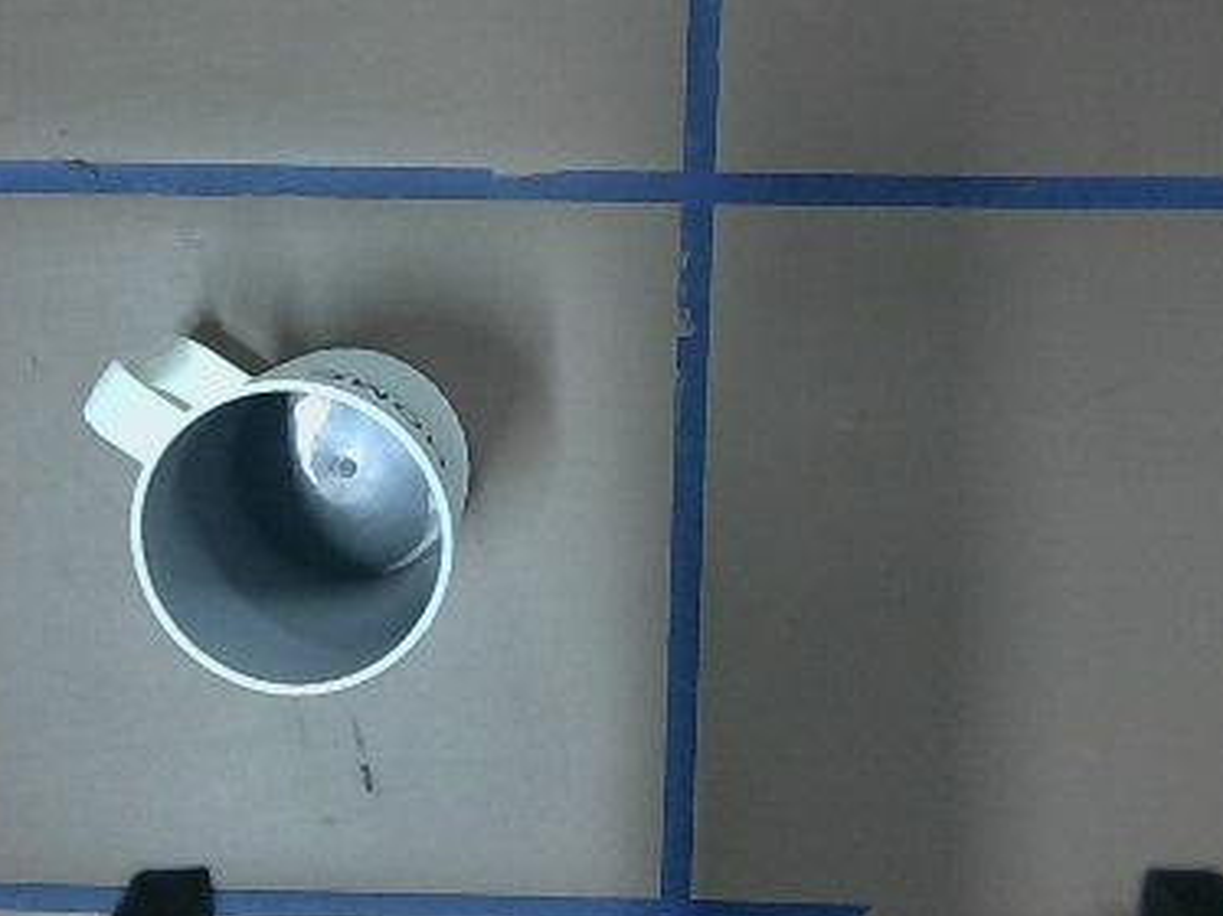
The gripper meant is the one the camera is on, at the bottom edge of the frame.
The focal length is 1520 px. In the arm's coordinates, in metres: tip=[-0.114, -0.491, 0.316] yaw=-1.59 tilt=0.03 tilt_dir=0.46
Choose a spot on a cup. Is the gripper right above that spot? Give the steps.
Cup: pixel (302, 489)
Going straight down, the gripper lands at: (611, 457)
Gap right in the image: about -0.100 m
Gap up in the image: about -0.009 m
Image right, in the arm's axes = (cos(yaw), sin(yaw)) = (cos(-1.59), sin(-1.59)) = (-0.019, -1.000)
Image up, in the arm's axes = (-sin(yaw), cos(yaw)) = (1.000, -0.019)
Move = gap right * image right + gap up * image up = -0.100 * (-0.019, -1.000) + (-0.009) * (1.000, -0.019) = (-0.007, 0.100) m
Goal = tip + move = (-0.114, -0.491) + (-0.007, 0.100) = (-0.121, -0.391) m
Distance to move = sqrt((-0.007)^2 + 0.100^2) = 0.100 m
Lined up (within 0.02 m)? 0.100 >= 0.02, so no
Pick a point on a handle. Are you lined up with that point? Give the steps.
Handle: pixel (142, 397)
Going straight down, the gripper lands at: (611, 457)
Gap right in the image: about -0.126 m
Gap up in the image: about 0.030 m
Image right, in the arm's axes = (cos(yaw), sin(yaw)) = (cos(-1.59), sin(-1.59)) = (-0.019, -1.000)
Image up, in the arm's axes = (-sin(yaw), cos(yaw)) = (1.000, -0.019)
Move = gap right * image right + gap up * image up = -0.126 * (-0.019, -1.000) + 0.030 * (1.000, -0.019) = (0.032, 0.125) m
Goal = tip + move = (-0.114, -0.491) + (0.032, 0.125) = (-0.082, -0.366) m
Distance to move = sqrt(0.032^2 + 0.125^2) = 0.129 m
Lined up (within 0.02 m)? 0.129 >= 0.02, so no
